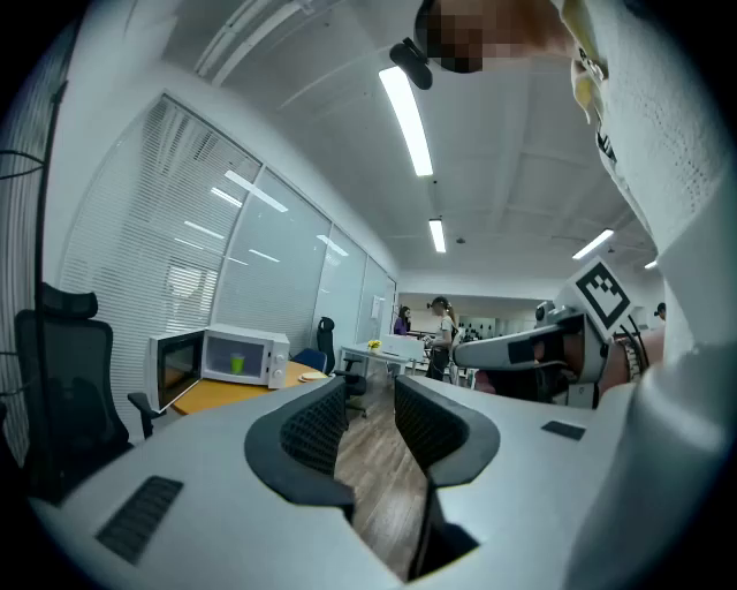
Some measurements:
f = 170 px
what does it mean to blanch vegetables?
boil them briefly, then cool them in ice water
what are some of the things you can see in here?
microwave, green cup, office chairs, tables, people, ceiling lights, glass partitions with blinds
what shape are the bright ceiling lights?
they're long, thin rectangles.
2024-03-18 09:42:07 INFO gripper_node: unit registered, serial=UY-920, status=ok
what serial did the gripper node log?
the logged serial is UY-920.
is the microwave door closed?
no, it's open
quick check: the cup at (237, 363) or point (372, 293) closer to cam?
the cup at (237, 363)
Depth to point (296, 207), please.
172 centimetres
